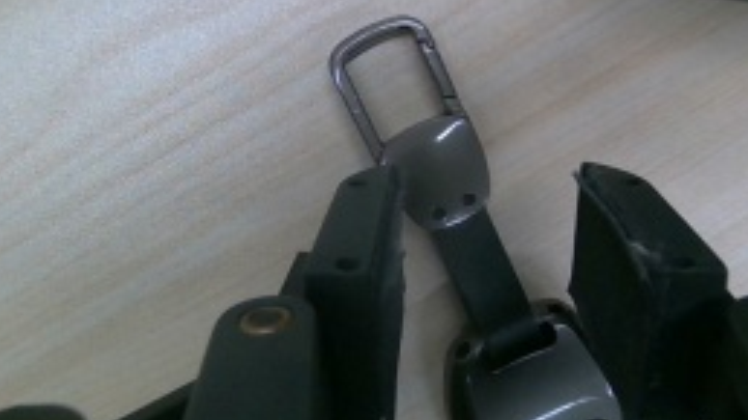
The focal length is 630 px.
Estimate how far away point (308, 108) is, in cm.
12.7
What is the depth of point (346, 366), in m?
0.07
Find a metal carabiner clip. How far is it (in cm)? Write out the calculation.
Pixel: (436, 152)
Opposite edges: (366, 27), (462, 219)
Size in the image = sqrt((462 - 366)**2 + (219 - 27)**2) = 215 px
True size ~ 4.3 cm
Depth = focal length * true size / size in the image = 630 * 4.3 / 215 = 12.6 cm
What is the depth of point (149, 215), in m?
0.12
